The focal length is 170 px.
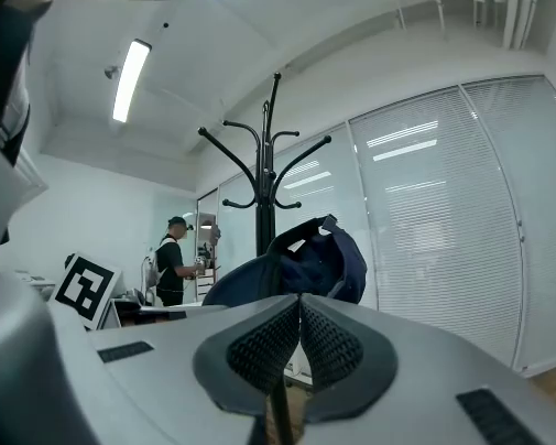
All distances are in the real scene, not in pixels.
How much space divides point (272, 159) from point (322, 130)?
1.298 meters

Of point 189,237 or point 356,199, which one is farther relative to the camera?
point 189,237

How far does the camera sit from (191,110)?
219.3 centimetres

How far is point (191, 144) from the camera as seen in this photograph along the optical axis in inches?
118.15

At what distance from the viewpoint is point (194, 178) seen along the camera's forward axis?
330.0cm

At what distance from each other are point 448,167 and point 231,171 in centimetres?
254.5

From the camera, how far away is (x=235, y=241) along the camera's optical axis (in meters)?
2.199

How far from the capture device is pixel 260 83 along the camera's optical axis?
6.043 ft

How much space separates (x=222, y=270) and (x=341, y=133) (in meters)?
2.274

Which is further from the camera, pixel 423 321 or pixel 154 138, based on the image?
pixel 154 138

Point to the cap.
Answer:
(308, 258)

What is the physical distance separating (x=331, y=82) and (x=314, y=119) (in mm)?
522

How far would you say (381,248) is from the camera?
3.485ft

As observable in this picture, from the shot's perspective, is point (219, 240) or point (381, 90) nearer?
point (381, 90)

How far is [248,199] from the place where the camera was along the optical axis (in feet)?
6.893

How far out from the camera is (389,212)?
1.042 meters

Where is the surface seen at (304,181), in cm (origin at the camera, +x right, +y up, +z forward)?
(25.2, 40.2, 156.7)

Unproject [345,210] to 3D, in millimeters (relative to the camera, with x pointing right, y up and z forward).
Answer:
(542, 93, 1271)
